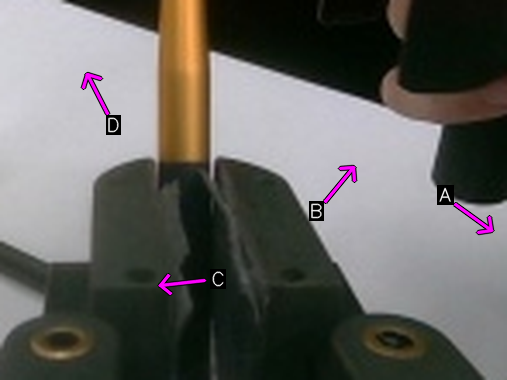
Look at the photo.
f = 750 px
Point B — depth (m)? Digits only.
0.469
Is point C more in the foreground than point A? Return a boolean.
true
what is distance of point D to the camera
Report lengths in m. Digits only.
0.497
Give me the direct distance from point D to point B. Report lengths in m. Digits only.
0.184
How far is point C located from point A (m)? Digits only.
0.404
